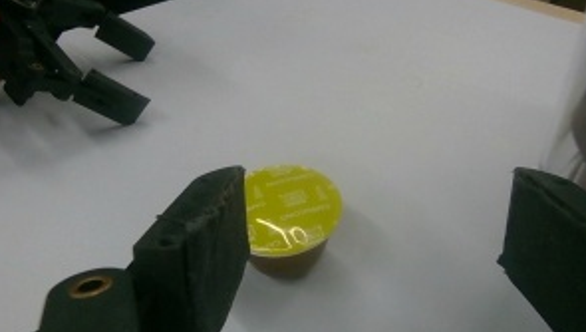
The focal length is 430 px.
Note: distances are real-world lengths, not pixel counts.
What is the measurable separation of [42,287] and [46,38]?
0.150m

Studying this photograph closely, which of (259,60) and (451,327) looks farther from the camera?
(259,60)

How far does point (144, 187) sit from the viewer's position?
0.840 ft

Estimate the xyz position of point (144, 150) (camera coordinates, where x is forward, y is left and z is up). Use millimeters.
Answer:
(282, 93, 10)

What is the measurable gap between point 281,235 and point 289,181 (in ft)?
0.101

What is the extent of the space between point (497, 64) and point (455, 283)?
0.220 m

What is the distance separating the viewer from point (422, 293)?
7.48 inches

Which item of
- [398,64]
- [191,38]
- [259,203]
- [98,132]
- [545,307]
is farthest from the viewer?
[191,38]

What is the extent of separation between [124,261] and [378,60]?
0.242 meters

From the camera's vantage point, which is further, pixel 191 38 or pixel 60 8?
pixel 191 38

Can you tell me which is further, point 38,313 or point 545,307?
point 38,313

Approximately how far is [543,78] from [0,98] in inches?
16.16

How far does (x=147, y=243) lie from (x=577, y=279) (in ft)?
0.236

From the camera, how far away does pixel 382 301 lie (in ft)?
0.620

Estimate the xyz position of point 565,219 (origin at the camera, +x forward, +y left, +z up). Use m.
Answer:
(0.072, -0.048, -0.010)

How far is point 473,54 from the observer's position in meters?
0.351

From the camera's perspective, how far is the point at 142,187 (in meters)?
0.256

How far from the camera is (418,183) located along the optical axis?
0.242 m

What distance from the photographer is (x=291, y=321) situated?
186mm

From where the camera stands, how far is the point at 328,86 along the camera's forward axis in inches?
12.83

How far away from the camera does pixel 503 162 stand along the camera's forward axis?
0.251 meters

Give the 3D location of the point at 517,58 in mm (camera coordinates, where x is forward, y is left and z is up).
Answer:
(344, -188, 90)

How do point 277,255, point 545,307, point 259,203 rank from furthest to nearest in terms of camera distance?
1. point 259,203
2. point 277,255
3. point 545,307
